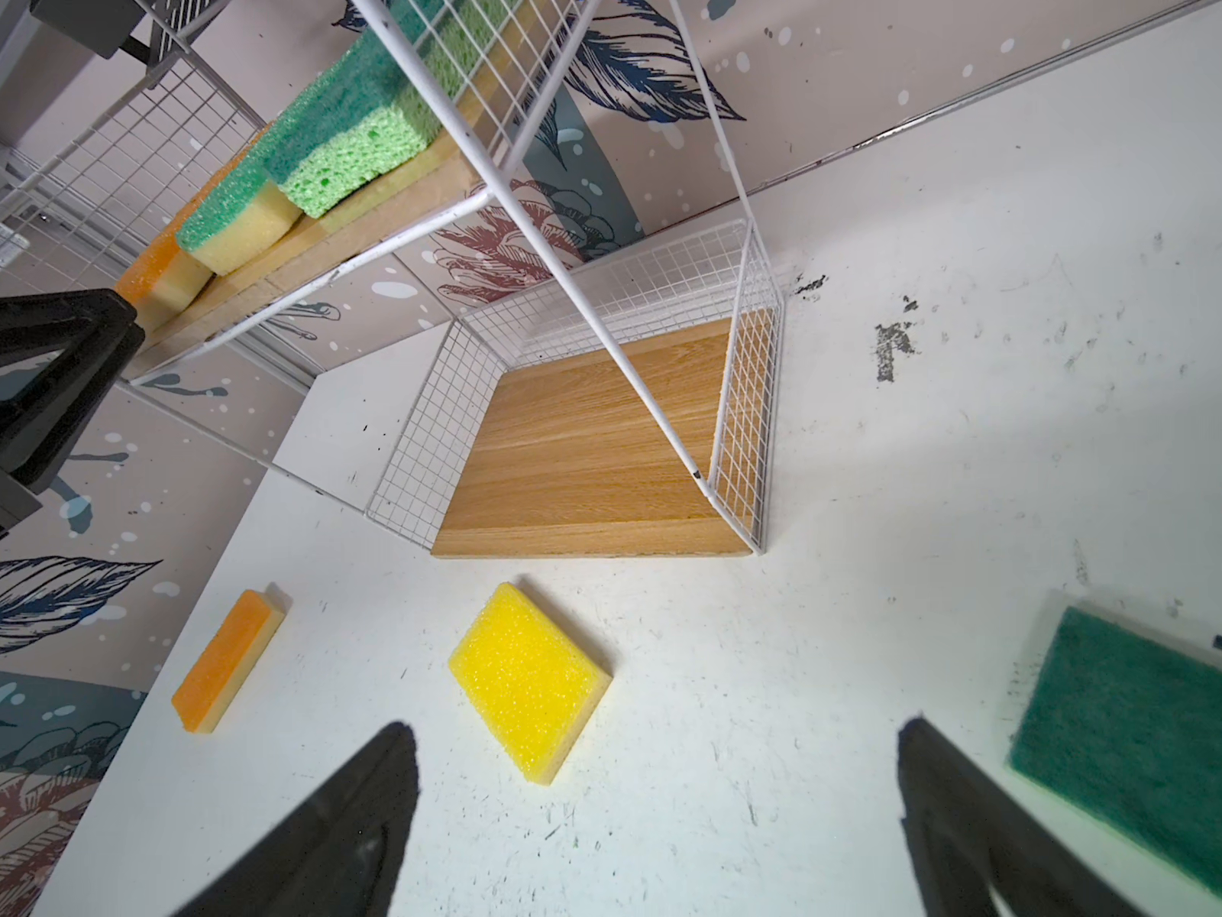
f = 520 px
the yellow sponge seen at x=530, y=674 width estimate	7.4 centimetres
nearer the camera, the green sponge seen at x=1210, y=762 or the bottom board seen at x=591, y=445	the green sponge
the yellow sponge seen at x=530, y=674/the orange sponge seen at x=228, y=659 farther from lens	the orange sponge
